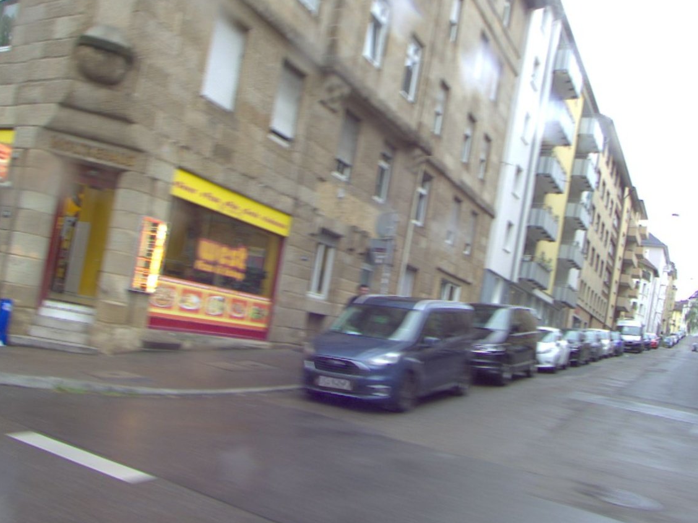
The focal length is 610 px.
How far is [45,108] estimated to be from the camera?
1042 centimetres

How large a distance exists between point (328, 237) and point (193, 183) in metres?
5.38

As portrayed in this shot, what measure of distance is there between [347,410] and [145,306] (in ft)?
14.7

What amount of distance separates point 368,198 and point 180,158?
7.39 meters

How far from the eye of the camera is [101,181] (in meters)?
11.3

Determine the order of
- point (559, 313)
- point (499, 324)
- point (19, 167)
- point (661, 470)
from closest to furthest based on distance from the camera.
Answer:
point (661, 470) → point (19, 167) → point (499, 324) → point (559, 313)

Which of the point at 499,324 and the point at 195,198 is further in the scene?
the point at 499,324

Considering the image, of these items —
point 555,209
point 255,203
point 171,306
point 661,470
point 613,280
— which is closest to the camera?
point 661,470

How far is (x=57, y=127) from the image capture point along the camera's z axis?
10.4 metres

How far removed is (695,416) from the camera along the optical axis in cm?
1312

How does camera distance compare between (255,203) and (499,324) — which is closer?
(255,203)

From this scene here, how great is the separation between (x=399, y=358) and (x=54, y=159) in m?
6.74

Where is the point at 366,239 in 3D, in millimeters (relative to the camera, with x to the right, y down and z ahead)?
(514, -597, 17854)

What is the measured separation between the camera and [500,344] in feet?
46.5

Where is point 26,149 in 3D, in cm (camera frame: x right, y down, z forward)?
(-556, -185, 1055)

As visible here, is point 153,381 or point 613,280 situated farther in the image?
point 613,280

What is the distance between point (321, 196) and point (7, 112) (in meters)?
7.37

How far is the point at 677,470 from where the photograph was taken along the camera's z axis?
7.96 m

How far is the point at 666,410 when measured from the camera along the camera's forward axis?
43.8ft

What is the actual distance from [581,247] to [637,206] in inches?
1293

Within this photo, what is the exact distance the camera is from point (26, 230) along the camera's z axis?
33.9 ft

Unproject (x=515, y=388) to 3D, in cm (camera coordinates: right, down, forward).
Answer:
(392, 289, 1429)

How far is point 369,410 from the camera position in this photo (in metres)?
9.27
